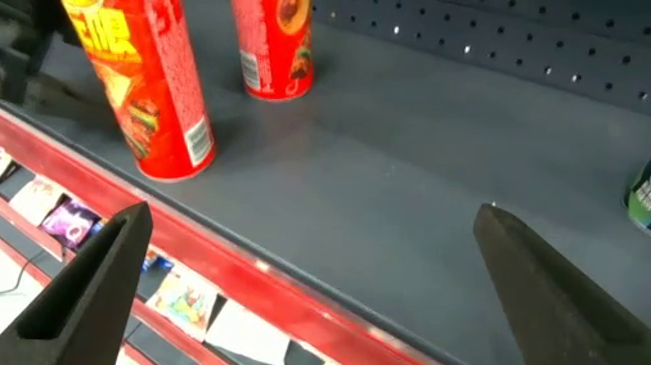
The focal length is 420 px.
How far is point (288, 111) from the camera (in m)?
0.38
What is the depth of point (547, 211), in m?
0.30
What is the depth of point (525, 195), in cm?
30.8
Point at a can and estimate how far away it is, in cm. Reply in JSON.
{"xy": [133, 31], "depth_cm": 23.0}
